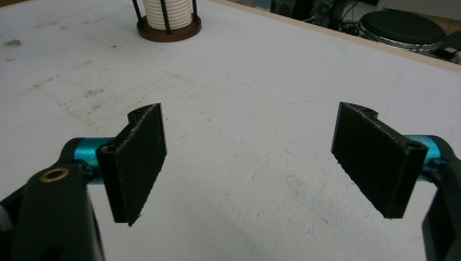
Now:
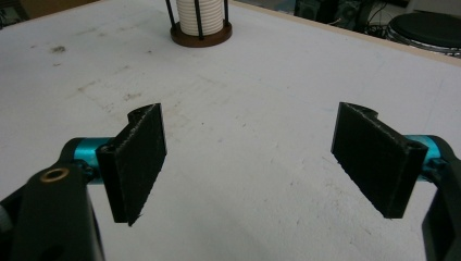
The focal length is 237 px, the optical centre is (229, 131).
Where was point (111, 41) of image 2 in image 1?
[73, 35]
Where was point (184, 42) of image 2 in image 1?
[151, 37]
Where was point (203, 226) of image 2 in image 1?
[162, 224]
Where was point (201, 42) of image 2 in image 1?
[169, 37]
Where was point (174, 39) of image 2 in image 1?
[141, 34]
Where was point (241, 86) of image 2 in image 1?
[208, 81]
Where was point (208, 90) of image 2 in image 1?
[173, 85]
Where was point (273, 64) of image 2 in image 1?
[241, 59]
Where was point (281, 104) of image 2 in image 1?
[246, 99]
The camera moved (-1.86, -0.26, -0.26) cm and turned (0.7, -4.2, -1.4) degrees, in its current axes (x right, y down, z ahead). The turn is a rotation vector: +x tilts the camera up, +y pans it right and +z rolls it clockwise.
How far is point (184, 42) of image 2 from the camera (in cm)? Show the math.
Match in image 1: (151, 37)
Lens distortion: small
With the camera's turn undone = (151, 37) rotated by (-0.7, 4.2, 1.4) degrees = (172, 41)
Shift in x = 172 - 184 = -12 px
Pixels from centre = 172 - 229 = -57 px
Depth = (focal length * move right - pixels from centre * move ahead) / shift = (237 * (-1.86) - (-57) * (-0.26)) / (-12) = (-440.82 - 14.82) / (-12) = -455.64 / (-12) = 38.0 cm
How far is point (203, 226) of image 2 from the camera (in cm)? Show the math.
Match in image 1: (162, 224)
Lens distortion: small
With the camera's turn undone = (162, 224) rotated by (-0.7, 4.2, 1.4) degrees = (178, 224)
Shift in x = 178 - 203 = -25 px
Pixels from centre = 178 - 229 = -51 px
Depth = (focal length * move right - pixels from centre * move ahead) / shift = (237 * (-1.86) - (-51) * (-0.26)) / (-25) = (-440.82 - 13.26) / (-25) = -454.08 / (-25) = 18.2 cm
